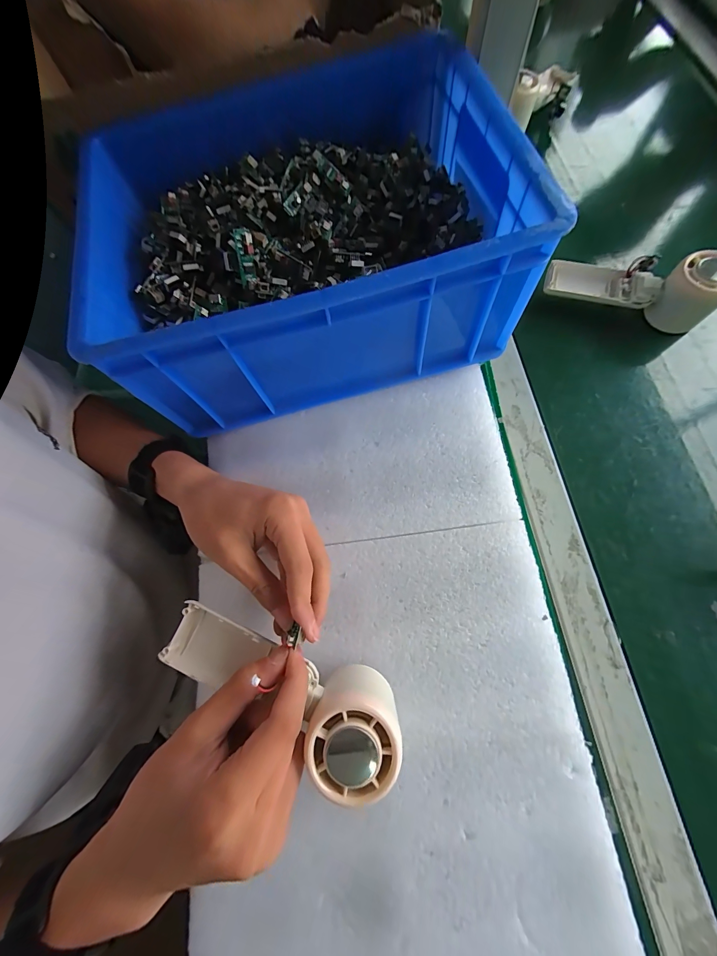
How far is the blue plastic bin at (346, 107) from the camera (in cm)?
30.0
